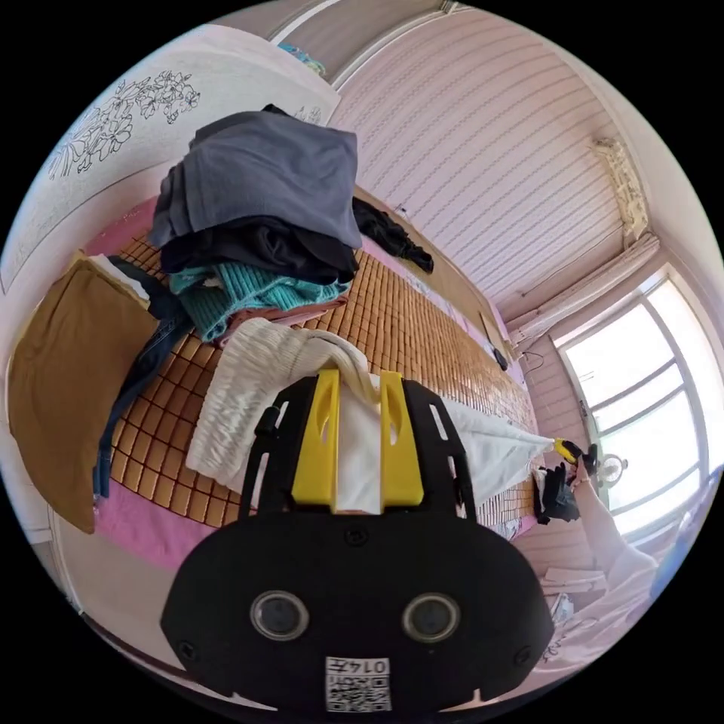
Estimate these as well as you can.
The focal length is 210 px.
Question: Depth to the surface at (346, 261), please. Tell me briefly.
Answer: 0.288 meters from the camera.

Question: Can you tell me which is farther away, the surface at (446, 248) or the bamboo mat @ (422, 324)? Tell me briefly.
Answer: I think the surface at (446, 248).

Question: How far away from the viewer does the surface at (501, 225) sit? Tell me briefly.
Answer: It's 1.464 meters away.

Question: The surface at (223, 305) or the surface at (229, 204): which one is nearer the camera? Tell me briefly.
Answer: It looks like the surface at (229, 204) is nearer.

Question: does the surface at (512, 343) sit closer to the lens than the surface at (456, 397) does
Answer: no

